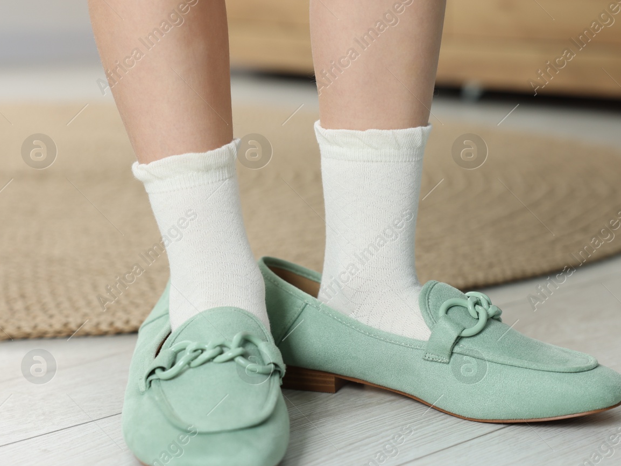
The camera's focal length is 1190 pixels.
**Question:** depth of the white sock near (373,226)
Give it in cm. Number only.
**Answer:** 80.2

**Question:** What depth does the camera see the point at (397,65) at? Give it in cm. Number only.
**Answer:** 78.8

**Question:** How far back from the lens is the pair of loafer near (326,350)? Give it in cm. Number only.
**Answer:** 79.9

**Question:** Find the depth of the leather sole near (338,383). Give it in cm. Number only.
**Answer:** 82.1

**Question:** Estimate how far the leather sole near (338,383) lies from the ribbed sock cuff near (373,144) in the physical scene. Give it in cm. Number only.
**Answer:** 16.7

**Question:** Where along the depth axis is the ribbed sock cuff near (373,144), counting from the camera? Give it in cm. Number only.
**Answer:** 78.6

**Question:** Give the depth of the mint green loafer near (438,363) relative to the camera. Give it in cm. Number only.
**Answer:** 77.3

**Question:** Depth of the chain link embellishment near (216,355) from the viewer? Give it in cm. Number only.
**Answer:** 72.3

